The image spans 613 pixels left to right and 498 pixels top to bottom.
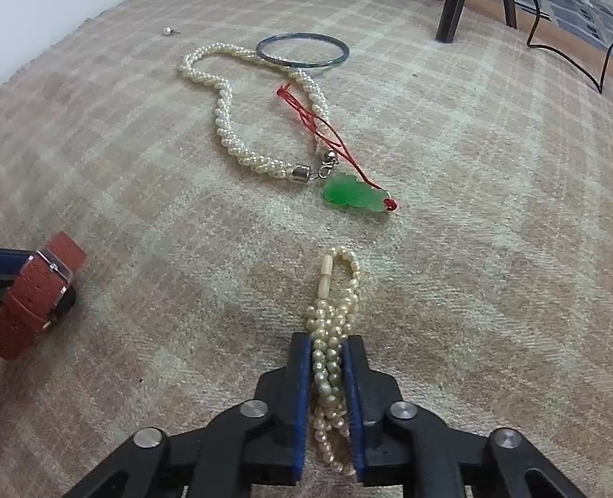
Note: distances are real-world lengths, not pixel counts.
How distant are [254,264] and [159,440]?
3.33 inches

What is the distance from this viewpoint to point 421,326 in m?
0.122

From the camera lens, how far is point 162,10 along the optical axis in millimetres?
319

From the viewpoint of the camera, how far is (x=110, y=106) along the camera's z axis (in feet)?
0.696

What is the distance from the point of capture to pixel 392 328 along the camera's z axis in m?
0.123

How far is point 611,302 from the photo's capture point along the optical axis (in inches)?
4.59

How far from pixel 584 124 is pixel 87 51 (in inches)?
19.23

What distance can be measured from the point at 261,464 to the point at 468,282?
0.106 m

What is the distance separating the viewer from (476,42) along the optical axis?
24.4cm

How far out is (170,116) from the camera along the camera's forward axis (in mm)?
196

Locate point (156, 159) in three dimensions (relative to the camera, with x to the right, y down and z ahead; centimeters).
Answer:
(-8.5, -5.0, 17.6)

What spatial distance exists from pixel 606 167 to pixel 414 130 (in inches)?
5.72

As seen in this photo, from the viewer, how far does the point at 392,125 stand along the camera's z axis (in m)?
0.180

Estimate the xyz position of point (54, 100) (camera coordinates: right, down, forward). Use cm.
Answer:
(-23.7, -13.9, 23.4)

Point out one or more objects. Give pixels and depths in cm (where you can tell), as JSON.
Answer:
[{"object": "pearl strand", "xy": [338, 307]}, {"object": "green pendant", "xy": [355, 196], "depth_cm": 15.1}, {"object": "watch", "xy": [34, 299], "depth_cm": 10.2}]

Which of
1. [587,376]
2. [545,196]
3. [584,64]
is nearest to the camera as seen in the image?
[587,376]

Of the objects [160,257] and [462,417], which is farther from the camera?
[160,257]

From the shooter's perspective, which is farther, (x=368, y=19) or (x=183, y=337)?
(x=368, y=19)
